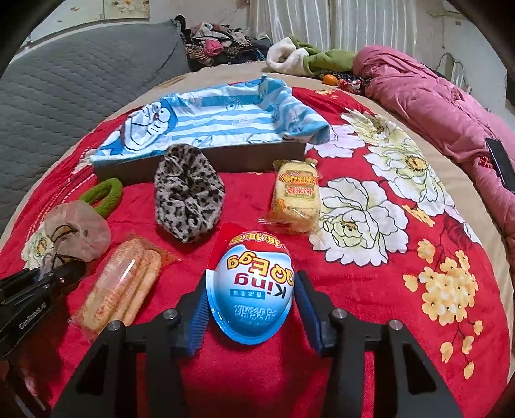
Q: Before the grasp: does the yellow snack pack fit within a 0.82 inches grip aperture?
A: No
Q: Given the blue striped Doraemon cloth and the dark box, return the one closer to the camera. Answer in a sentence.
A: Of the blue striped Doraemon cloth and the dark box, the lower depth value goes to the dark box.
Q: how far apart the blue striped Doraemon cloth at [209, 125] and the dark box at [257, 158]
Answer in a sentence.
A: The vector from the blue striped Doraemon cloth to the dark box has a length of 6.3 inches.
